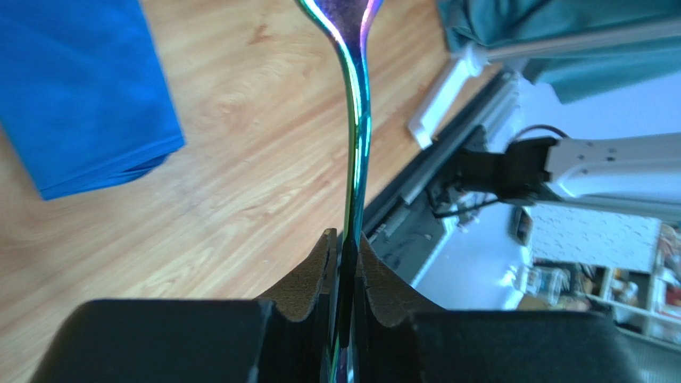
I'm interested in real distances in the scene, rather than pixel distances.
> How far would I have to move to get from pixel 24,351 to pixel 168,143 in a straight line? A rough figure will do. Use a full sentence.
The actual distance between pixel 24,351 and pixel 168,143 is close to 137 mm.
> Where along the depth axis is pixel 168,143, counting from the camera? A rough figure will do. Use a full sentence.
From the look of it, pixel 168,143 is 207 mm from the camera.
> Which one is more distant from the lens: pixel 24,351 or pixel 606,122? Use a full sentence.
Given pixel 24,351 and pixel 606,122, the farther one from the lens is pixel 606,122.
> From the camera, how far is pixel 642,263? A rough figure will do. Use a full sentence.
In camera coordinates, pixel 642,263 has a depth of 2223 mm.
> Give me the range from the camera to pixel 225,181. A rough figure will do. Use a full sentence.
In this image, the depth of pixel 225,181 is roughly 264 mm.
